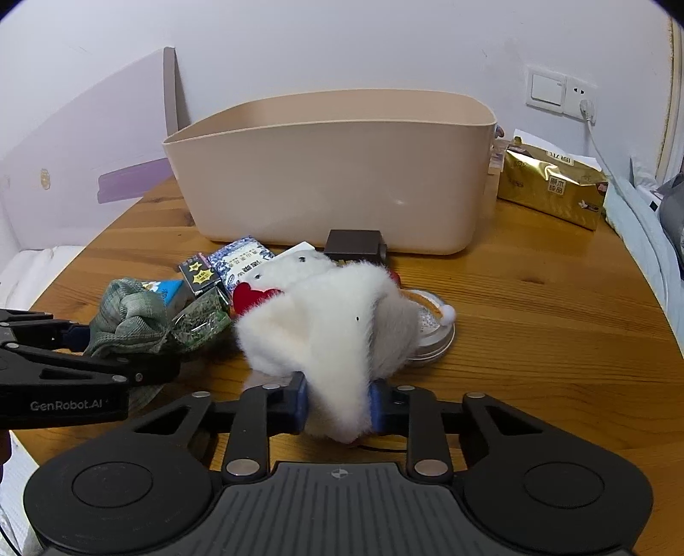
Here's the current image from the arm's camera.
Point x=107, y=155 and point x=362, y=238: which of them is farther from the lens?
Point x=107, y=155, by depth.
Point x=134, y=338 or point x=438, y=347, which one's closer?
Point x=134, y=338 is the nearer one.
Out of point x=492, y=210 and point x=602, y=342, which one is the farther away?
point x=492, y=210
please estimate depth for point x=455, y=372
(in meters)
Depth: 0.185 m.
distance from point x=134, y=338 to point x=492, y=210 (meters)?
Approximately 0.357 m.
